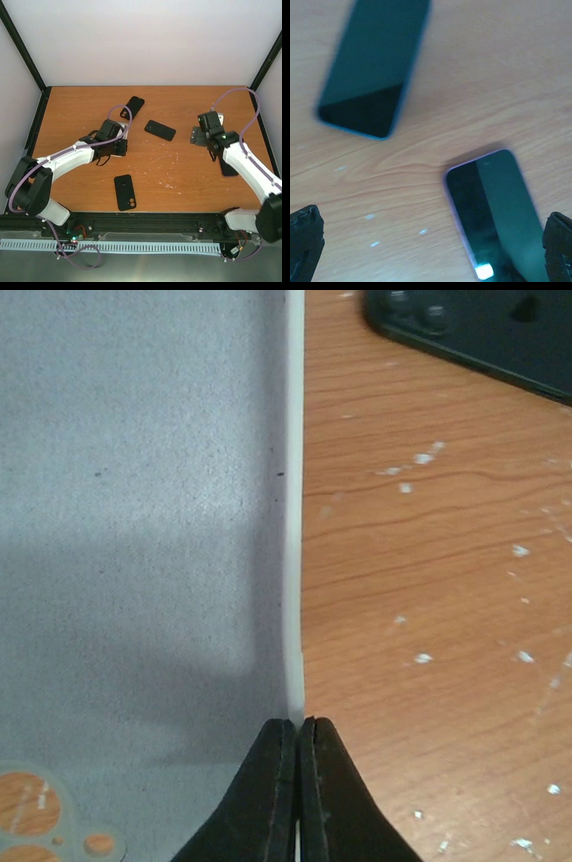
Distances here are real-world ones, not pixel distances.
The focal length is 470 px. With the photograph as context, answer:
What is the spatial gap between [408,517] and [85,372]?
0.133 meters

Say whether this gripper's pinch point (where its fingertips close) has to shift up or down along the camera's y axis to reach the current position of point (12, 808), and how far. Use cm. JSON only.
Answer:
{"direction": "down", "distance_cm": 4.0}

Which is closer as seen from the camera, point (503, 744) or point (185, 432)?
point (185, 432)

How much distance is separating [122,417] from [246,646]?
9.0cm

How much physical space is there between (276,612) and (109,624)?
59mm

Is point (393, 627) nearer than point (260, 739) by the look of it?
No

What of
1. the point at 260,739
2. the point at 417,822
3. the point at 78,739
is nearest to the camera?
the point at 260,739

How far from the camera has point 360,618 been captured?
0.185 m

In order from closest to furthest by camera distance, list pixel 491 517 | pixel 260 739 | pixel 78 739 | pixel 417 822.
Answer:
pixel 260 739 < pixel 78 739 < pixel 417 822 < pixel 491 517

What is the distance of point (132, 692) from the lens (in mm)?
156

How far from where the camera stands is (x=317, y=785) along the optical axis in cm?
6.6

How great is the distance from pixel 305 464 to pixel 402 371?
0.065m

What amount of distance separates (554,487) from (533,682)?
0.296 feet

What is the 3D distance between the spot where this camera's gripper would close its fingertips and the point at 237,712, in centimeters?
7.5

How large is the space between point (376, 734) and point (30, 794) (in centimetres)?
12.3

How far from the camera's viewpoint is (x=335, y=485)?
0.625 feet

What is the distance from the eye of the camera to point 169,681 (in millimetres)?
159

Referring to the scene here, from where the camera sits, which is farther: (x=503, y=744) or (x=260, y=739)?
(x=503, y=744)

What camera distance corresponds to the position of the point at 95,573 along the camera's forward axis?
6.08 inches

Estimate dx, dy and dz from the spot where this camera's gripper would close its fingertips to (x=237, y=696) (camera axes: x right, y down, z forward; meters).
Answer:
(-0.020, 0.008, 0.072)

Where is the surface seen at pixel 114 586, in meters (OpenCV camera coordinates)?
(-0.057, 0.003, 0.155)

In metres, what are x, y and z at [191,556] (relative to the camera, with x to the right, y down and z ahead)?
(-0.033, -0.007, 0.162)

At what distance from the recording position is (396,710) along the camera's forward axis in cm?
18.3

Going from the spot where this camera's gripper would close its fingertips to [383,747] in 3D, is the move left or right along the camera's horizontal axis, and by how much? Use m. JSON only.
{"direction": "right", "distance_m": 0.035}

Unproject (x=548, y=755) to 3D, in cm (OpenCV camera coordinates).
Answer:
(11.1, 7.6, 19.4)

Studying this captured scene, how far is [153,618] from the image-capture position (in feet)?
0.518

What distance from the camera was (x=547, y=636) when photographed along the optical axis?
0.661ft
